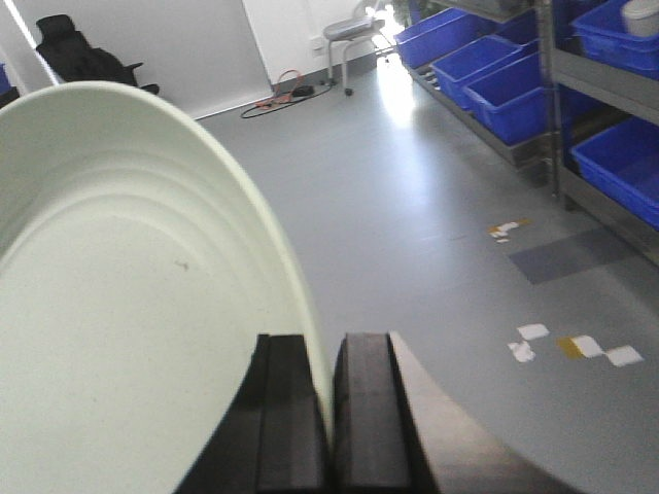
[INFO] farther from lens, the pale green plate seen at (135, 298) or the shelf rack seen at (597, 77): The shelf rack
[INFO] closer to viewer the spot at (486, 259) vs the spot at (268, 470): The spot at (268, 470)
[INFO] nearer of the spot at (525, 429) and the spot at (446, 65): The spot at (525, 429)
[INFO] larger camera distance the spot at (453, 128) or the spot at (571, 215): The spot at (453, 128)
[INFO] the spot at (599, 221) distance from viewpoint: 172 cm
